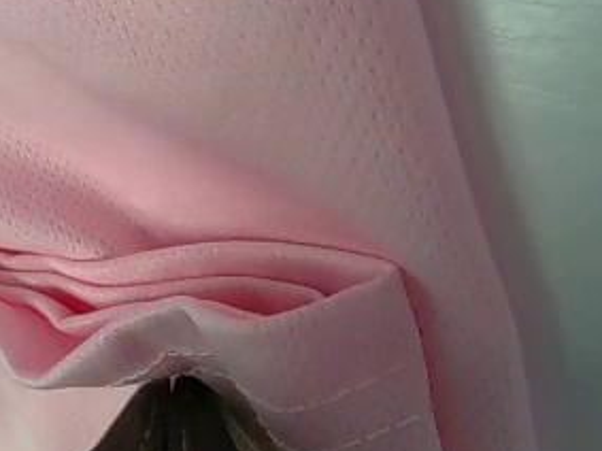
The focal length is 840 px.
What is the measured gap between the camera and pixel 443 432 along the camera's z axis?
11.0 centimetres

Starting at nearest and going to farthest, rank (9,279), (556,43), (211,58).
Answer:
(556,43)
(211,58)
(9,279)

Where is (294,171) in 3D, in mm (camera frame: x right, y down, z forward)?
(-1, -6, 100)

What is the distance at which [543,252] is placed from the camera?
90 mm

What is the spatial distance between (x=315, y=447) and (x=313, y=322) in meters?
0.02

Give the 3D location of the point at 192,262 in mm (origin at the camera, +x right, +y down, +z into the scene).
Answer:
(-15, 5, 116)

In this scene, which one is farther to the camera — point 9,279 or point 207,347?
point 9,279

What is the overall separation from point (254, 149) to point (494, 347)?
0.04m

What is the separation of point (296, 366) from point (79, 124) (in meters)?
0.05

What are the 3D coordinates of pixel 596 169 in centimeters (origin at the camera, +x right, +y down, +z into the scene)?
(2.7, -0.5, 8.1)

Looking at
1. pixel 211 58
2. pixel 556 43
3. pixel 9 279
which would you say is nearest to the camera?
pixel 556 43

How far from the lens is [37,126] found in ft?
0.41

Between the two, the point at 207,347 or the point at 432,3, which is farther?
the point at 207,347

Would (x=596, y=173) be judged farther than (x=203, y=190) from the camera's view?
No

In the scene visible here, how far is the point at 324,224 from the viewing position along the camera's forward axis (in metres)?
0.10

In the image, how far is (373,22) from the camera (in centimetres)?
8.5

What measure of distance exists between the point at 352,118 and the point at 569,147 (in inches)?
0.88

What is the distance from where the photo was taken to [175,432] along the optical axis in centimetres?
11.1

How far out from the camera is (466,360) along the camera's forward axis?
4.05 inches

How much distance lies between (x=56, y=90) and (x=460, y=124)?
0.06m

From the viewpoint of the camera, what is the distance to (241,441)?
0.12 m

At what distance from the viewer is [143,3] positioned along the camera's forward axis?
9.8 centimetres

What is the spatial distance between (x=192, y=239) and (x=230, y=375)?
20 millimetres
